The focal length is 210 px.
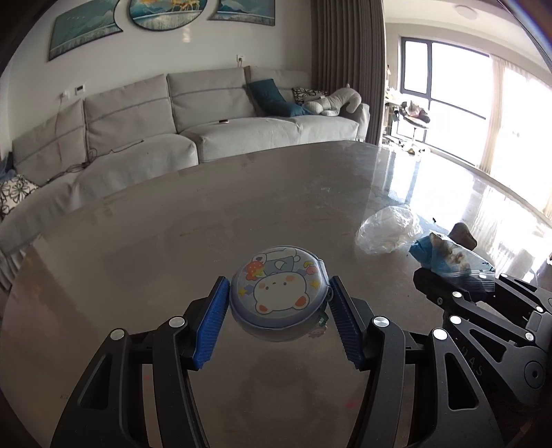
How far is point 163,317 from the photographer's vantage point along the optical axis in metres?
0.184

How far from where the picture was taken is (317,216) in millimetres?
338

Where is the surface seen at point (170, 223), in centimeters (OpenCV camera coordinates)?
(-17.7, -1.2, 32.3)

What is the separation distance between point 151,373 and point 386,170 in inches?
26.37

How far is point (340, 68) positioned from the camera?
1.833 metres

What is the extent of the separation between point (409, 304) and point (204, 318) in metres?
0.218

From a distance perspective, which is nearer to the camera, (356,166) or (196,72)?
(356,166)

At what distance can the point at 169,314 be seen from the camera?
7.45 inches

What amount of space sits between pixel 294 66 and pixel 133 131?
1951 millimetres

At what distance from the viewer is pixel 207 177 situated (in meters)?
0.481

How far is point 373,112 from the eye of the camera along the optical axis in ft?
5.987

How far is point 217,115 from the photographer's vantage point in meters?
1.519

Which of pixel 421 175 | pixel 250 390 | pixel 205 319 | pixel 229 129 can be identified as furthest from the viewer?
pixel 229 129

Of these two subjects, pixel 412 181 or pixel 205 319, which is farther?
pixel 412 181

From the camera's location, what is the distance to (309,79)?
203.9 cm

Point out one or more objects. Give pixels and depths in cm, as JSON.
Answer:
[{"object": "round blue case", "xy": [276, 296], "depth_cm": 10.3}]

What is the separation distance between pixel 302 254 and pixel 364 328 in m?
0.057

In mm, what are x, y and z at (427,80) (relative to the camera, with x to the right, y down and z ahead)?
(2624, -2639, 2284)
